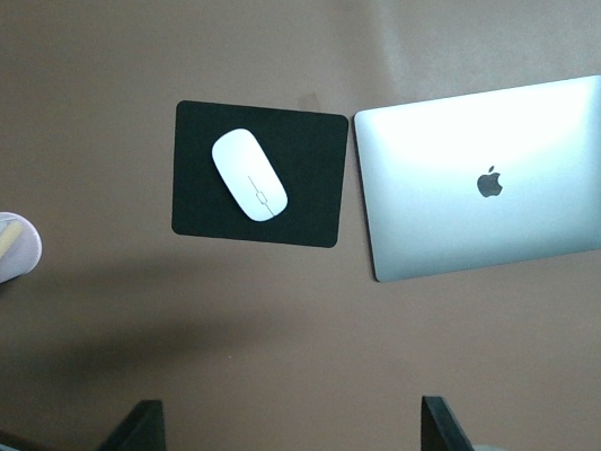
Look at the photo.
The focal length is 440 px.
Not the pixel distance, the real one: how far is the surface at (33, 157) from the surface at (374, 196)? About 41.6 cm
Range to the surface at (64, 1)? About 52.1 cm
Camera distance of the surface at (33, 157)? About 54.5 cm
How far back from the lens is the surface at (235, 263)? About 55.3 cm
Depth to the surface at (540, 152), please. About 51.6 cm
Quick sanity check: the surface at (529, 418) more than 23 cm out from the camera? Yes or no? Yes
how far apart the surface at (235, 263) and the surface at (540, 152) About 39.8 cm
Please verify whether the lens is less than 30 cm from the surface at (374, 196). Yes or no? No
